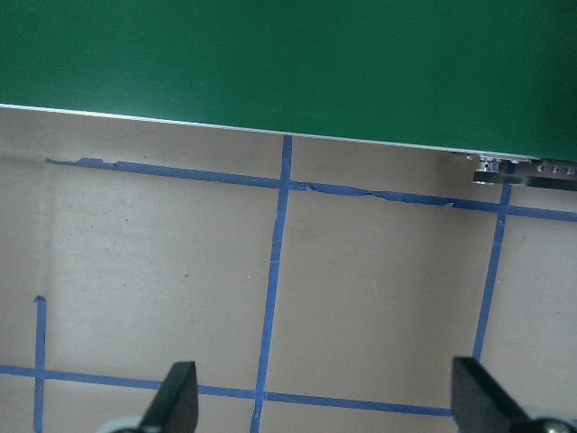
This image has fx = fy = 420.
The camera depth at the green belt near (x=289, y=55) is 35.3 centimeters.
In terms of distance to the camera, between point (x=103, y=44) and point (x=79, y=144) the larger belongs to point (x=79, y=144).
The brown-paper tabletop near (x=378, y=289) is at a depth of 45.5 centimeters.
